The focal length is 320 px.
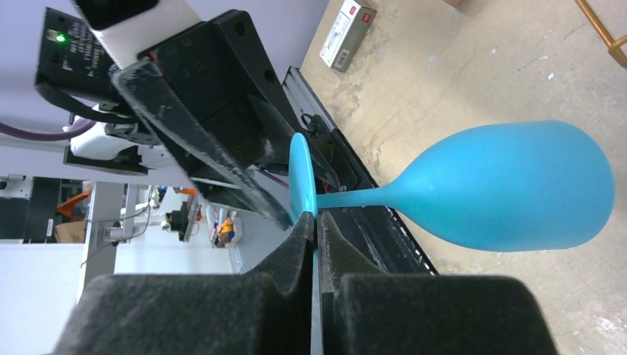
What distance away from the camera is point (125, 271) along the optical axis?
8.352 ft

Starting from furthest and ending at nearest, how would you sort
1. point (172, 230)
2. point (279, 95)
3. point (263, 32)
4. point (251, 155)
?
1. point (172, 230)
2. point (263, 32)
3. point (251, 155)
4. point (279, 95)

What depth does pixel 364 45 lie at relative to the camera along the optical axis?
54.2 cm

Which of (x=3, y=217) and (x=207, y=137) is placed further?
(x=3, y=217)

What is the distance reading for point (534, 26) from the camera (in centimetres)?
31.6

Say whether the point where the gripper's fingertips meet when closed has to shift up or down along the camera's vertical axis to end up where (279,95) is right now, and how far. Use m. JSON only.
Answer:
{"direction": "up", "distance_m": 0.070}

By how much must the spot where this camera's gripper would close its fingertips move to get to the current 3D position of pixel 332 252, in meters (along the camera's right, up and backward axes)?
(0.005, -0.005, 0.057)

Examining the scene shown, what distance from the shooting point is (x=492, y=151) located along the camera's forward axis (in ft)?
0.556

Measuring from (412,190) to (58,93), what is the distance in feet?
0.811

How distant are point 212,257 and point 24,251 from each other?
1.363 meters

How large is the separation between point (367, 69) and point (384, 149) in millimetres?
147

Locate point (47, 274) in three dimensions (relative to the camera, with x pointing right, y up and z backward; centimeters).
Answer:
(-195.5, -65.6, -228.0)

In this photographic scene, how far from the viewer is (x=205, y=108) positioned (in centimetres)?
20.6

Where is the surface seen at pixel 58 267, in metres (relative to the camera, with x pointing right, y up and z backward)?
(-1.934, -0.625, -2.345)

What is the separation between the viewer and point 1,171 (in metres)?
0.774

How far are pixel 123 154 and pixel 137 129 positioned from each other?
24.3cm

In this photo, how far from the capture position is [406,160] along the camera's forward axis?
0.442m

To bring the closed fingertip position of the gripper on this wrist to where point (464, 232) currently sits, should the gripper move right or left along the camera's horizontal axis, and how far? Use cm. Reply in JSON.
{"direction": "right", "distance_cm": 8.1}

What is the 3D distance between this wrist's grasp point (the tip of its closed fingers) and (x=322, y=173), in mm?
54

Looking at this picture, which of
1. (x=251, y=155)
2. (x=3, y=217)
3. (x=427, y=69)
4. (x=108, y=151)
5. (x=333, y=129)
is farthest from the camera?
(x=3, y=217)

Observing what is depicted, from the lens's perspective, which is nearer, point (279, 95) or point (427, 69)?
point (279, 95)

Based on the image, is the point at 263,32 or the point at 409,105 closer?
the point at 409,105

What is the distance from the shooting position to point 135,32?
17.8 cm

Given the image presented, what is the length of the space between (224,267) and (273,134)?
3.022 metres

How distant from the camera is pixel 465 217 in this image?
171 millimetres

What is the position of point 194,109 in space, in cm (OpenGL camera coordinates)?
(-7.9, 4.6, -20.1)

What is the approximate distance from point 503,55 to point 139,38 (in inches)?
13.53
